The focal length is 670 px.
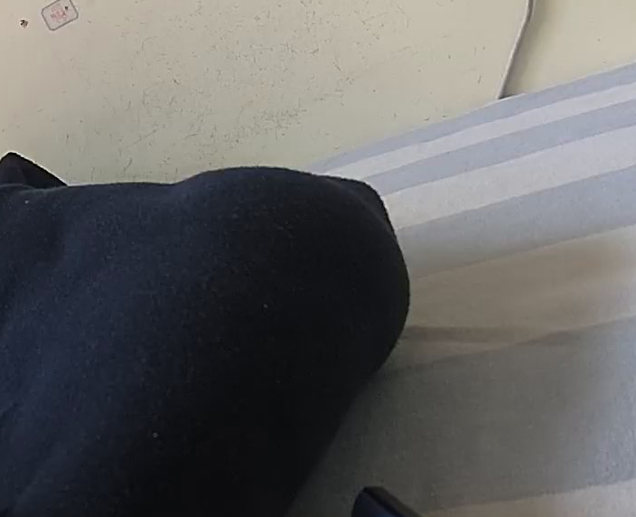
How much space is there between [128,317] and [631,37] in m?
0.450

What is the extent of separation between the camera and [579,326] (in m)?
0.178

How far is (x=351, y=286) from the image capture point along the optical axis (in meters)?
0.166

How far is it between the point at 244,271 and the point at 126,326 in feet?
0.097

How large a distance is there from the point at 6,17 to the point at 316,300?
0.438 meters

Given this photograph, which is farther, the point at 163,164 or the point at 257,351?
the point at 163,164

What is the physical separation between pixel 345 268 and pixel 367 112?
34.3cm

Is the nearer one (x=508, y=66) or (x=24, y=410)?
(x=24, y=410)

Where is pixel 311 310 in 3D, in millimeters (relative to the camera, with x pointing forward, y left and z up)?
(153, 2, -12)

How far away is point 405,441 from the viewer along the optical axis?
0.163 m

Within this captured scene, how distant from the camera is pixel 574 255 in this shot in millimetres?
214

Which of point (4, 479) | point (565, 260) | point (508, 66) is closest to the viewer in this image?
point (4, 479)

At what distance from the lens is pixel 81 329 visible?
0.136 meters

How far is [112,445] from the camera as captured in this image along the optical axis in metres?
0.117

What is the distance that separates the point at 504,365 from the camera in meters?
0.176

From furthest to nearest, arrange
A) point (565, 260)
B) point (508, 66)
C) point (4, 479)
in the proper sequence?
point (508, 66) → point (565, 260) → point (4, 479)

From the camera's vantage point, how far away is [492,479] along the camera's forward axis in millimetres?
140

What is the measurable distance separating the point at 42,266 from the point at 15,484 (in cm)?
8.7

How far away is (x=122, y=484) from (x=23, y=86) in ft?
1.502

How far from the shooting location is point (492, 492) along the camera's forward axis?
0.137 meters

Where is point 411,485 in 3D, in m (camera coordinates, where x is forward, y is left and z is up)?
(0.148, -0.023, -0.052)

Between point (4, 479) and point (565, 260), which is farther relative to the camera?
point (565, 260)

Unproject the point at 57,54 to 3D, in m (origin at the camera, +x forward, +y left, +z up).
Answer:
(0.475, 0.194, 0.166)
